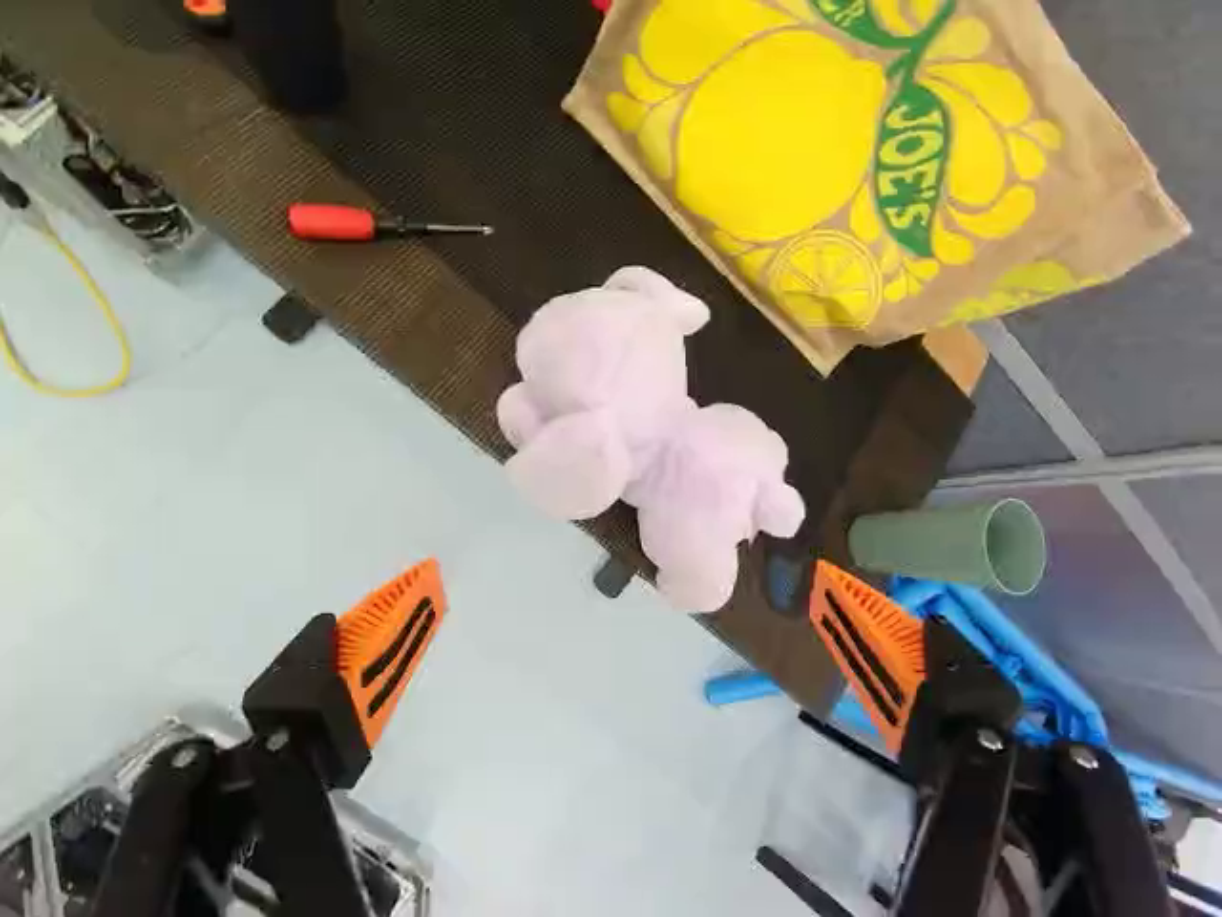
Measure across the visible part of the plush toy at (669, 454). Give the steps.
True size ≈ 23.3 cm
Opposite edges: (531, 316), (753, 537)
Size in the image = sqrt((753 - 531)^2 + (537 - 316)^2) = 313 px
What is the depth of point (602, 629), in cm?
104.8
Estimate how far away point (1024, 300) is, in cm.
41.6
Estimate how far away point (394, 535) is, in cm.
92.3
